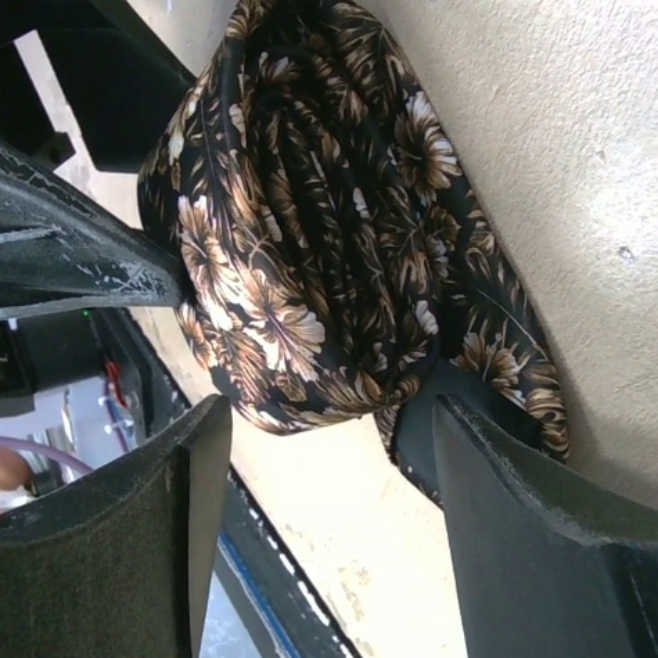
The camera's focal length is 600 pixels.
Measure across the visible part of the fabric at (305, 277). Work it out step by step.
True span ≈ 8.3 cm
Opposite edges: (187, 337), (473, 194)
Span in pixels = √((473 - 187)² + (337 - 194)²) = 320 px
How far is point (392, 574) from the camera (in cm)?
22.7
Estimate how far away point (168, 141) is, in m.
0.15
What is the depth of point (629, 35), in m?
0.10
